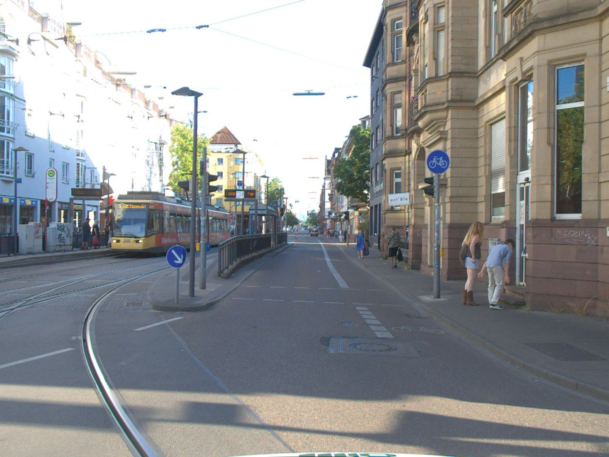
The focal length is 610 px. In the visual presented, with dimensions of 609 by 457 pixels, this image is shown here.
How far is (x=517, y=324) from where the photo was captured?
33.5 ft

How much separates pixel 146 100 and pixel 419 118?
60.8 metres

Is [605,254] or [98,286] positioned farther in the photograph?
[98,286]

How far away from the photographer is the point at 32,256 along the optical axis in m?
25.1

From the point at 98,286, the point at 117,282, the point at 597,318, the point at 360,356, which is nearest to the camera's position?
the point at 360,356

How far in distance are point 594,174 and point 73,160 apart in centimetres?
4844

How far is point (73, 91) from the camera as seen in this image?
52344 millimetres

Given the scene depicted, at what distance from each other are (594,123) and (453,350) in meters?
6.08

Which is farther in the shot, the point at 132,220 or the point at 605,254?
the point at 132,220

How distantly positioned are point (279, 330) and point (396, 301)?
674cm

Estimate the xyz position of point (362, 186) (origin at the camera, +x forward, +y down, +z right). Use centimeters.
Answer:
(6159, -406, 583)

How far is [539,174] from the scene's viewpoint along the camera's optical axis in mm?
12277

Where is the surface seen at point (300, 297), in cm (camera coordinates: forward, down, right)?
(1468, 156, -8)

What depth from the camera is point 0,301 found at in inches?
451

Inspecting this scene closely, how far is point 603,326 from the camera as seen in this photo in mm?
9922

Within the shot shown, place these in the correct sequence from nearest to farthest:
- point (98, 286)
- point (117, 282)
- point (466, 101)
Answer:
point (98, 286)
point (117, 282)
point (466, 101)

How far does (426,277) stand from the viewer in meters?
21.7

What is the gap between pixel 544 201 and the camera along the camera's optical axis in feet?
40.0

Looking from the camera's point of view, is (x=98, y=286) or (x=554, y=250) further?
(x=98, y=286)

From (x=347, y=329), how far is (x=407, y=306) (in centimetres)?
474

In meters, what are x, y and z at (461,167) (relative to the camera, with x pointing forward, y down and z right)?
(19.95, -1.89, 5.11)

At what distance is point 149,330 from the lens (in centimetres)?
833

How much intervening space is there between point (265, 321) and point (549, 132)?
6.78m
